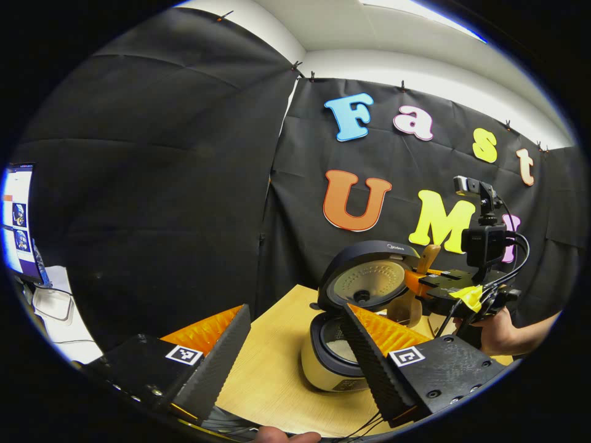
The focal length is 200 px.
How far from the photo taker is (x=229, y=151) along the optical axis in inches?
28.33

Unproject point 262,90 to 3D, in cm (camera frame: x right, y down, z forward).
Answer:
(-16.7, -71.6, 73.1)

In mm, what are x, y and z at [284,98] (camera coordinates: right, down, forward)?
(-66, -747, 858)

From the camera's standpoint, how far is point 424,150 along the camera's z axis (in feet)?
2.49

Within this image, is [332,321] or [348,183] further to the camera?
[348,183]

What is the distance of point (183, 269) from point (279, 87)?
1089mm

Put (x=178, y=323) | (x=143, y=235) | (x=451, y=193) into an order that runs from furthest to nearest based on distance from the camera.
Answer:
(x=451, y=193) → (x=178, y=323) → (x=143, y=235)

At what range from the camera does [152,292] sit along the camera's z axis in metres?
0.55

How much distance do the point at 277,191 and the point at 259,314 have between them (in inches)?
31.08

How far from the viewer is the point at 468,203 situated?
68.1 centimetres

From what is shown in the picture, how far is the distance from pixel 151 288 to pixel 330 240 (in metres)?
0.81

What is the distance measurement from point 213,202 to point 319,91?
2.991 ft

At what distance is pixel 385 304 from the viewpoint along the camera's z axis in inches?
15.90

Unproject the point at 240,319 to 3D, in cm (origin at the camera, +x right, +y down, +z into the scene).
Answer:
(-3.9, 7.7, 11.8)

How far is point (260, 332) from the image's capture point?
0.47 meters

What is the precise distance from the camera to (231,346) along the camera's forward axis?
9.3cm

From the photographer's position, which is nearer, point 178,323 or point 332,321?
point 332,321

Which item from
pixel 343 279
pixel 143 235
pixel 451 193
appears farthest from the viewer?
pixel 451 193

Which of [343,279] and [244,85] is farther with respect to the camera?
[244,85]

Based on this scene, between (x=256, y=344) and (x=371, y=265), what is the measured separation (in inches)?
14.68

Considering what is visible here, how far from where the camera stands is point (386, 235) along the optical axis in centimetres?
82.5

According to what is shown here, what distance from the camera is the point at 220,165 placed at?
70.6 centimetres

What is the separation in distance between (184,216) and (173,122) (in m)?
0.39
